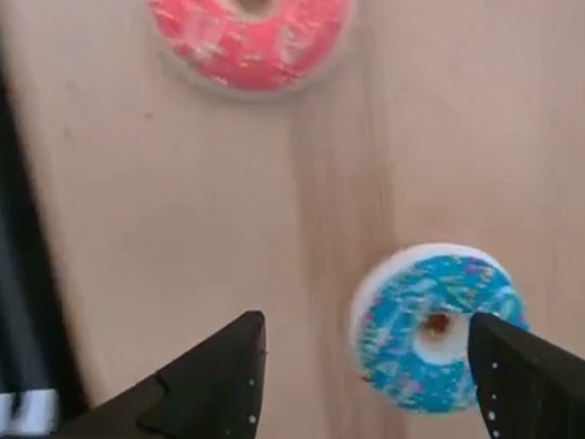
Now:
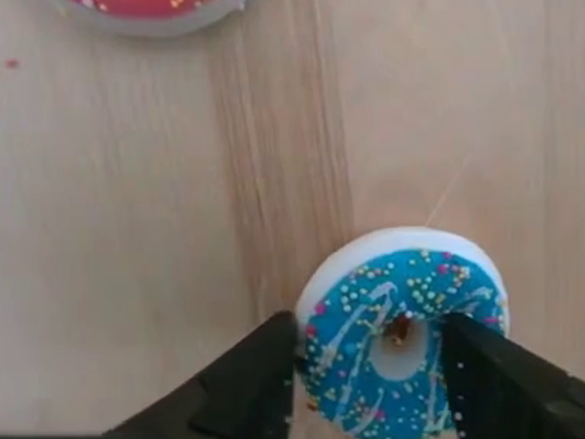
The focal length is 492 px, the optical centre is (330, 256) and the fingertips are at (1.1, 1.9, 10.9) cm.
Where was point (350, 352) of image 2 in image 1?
[399, 335]
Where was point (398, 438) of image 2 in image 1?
[430, 408]
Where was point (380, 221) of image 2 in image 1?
[416, 237]
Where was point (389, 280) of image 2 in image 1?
[430, 277]
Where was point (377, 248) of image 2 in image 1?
[417, 256]
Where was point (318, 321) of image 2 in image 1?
[374, 309]
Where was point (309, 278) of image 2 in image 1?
[358, 280]
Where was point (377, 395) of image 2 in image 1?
[419, 372]
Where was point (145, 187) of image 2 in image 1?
[236, 208]
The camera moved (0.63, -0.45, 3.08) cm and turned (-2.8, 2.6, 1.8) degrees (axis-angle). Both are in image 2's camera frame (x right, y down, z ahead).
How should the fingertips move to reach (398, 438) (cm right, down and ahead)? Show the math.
In image 1: (430, 408)
Lens distortion: small
With the camera's turn undone = (430, 408) rotated by (2.8, -2.6, -1.8) degrees = (410, 378)
Parallax in y = 378 - 438 = -60 px
Pixels from centre = 378 - 256 = 122 px
Depth = (focal length * move down - pixels from centre * move ahead) / parallax = (492 * (-0.45) - 122 * 3.08) / (-60) = (-221.4 - 375.76) / (-60) = -597.16 / (-60) = 10.0 cm
Right of the camera = (x - centre x) * depth / focal length = (398 - 330) * 10.0 / 492 = 1.4 cm
Down from the camera = (y - centre y) * depth / focal length = (438 - 256) * 10.0 / 492 = 3.7 cm
Offset = (right, down, depth) - fingertips = (1.4, 3.7, 10.0) - (1.1, 1.9, 10.9) = (0.3, 1.8, -0.9) cm
Would closing now pinch that exact spot? maybe
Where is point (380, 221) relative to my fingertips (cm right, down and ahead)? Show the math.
In image 1: (416, 237)
Lens distortion: small
With the camera's turn undone = (416, 237) rotated by (2.8, -2.6, -1.8) degrees = (392, 211)
Parallax in x = 392 - 380 = 12 px
Pixels from centre = 392 - 330 = 62 px
Depth = (focal length * move right - pixels from centre * move ahead) / parallax = (492 * 0.63 - 62 * 3.08) / 12 = (309.96 - 190.96) / 12 = 119 / 12 = 9.9 cm
Right of the camera = (x - centre x) * depth / focal length = (380 - 330) * 9.9 / 492 = 1.0 cm
Down from the camera = (y - centre y) * depth / focal length = (221 - 256) * 9.9 / 492 = -0.7 cm
Offset = (right, down, depth) - fingertips = (1.0, -0.7, 9.9) - (1.1, 1.9, 10.9) = (-0.1, -2.6, -1.0) cm
Would closing now pinch that exact spot? no
